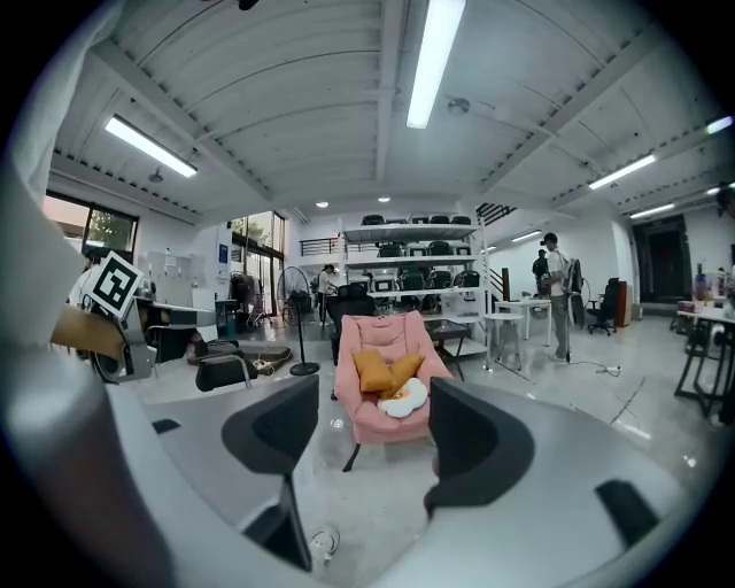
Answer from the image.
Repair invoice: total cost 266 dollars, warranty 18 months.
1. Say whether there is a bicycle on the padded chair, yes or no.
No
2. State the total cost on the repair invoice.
266 dollars
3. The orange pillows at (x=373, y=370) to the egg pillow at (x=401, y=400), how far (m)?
0.22 metres
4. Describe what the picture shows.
A wide-angle view past two dark gripper jaws shows a bright workshop-like room with a padded chair holding cushions, a standing fan, metal shelves, tables and a few people in the background.
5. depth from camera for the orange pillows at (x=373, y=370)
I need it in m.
0.93 metres
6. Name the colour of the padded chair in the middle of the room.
Pink
